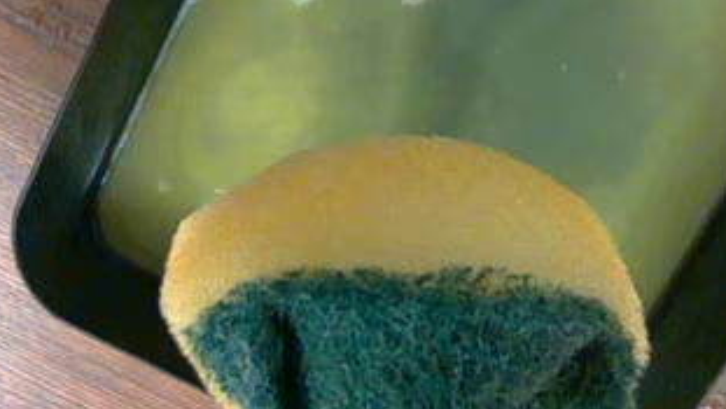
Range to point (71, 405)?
26.2 centimeters
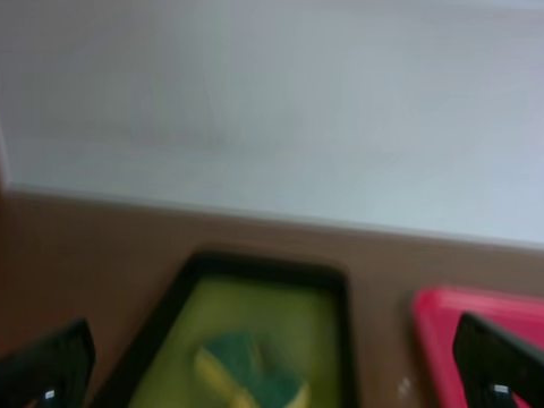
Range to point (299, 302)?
43.7 centimeters
